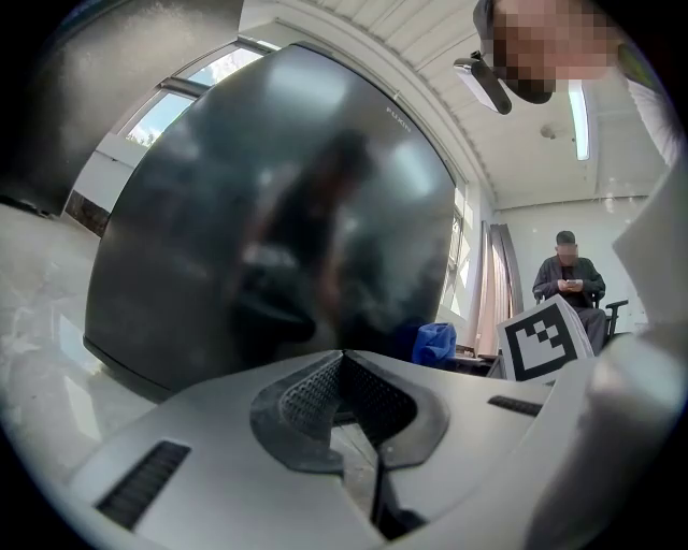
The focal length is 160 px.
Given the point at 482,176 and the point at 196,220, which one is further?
the point at 482,176

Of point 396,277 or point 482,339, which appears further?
point 482,339

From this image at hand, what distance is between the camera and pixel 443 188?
0.842ft

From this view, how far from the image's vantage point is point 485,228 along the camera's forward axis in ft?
5.94

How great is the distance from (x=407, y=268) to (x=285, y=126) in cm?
20.9

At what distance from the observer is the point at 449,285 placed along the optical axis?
1.93 m

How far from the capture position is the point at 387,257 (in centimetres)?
18.1

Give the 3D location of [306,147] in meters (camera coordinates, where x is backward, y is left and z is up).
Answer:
(-0.127, 0.033, 0.115)

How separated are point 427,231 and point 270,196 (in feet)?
0.71

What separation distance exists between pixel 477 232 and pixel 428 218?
242.7cm

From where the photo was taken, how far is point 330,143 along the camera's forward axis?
5.45 inches

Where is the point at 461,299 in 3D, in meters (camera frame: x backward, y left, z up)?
(-1.757, -1.491, -0.340)

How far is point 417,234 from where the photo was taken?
21.1 centimetres

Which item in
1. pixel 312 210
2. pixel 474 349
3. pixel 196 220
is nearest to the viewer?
pixel 196 220

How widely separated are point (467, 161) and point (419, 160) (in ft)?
9.24

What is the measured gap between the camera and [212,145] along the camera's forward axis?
0.289 ft

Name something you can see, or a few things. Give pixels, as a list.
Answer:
- seated person [569,285]

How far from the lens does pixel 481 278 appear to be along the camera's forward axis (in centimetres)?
168.7
